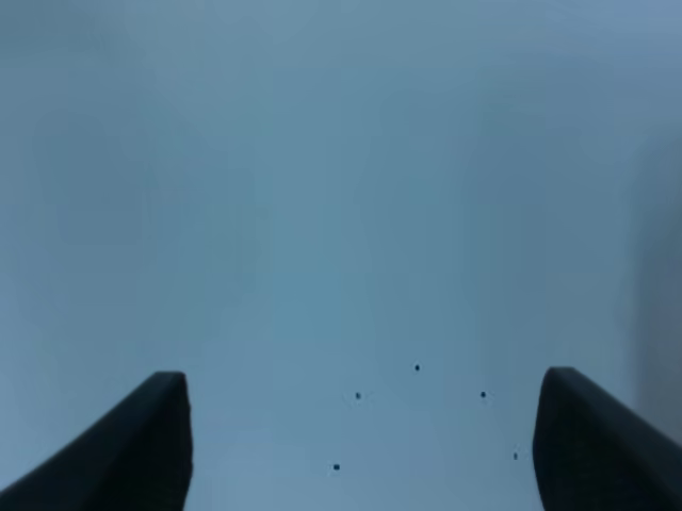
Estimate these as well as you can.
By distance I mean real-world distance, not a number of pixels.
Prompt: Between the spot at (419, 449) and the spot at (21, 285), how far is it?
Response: Roughly 207 mm.

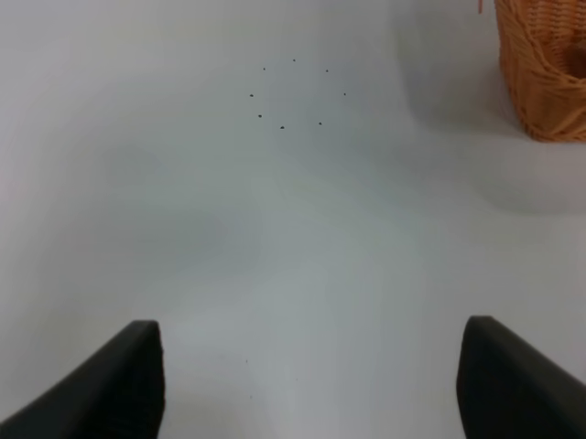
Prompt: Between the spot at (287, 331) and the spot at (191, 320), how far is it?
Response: Roughly 67 mm.

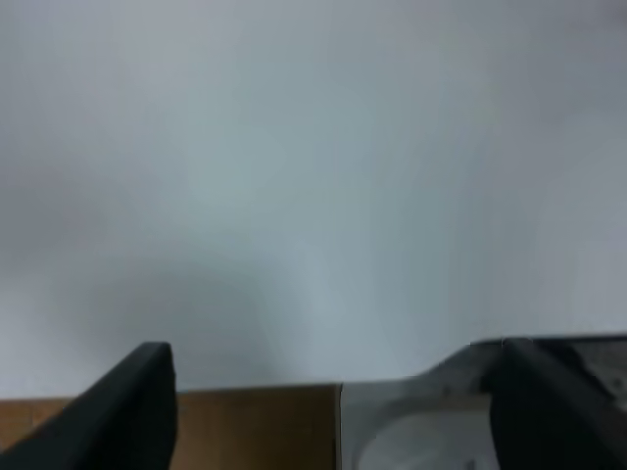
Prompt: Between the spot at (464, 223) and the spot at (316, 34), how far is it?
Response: Roughly 140 mm.

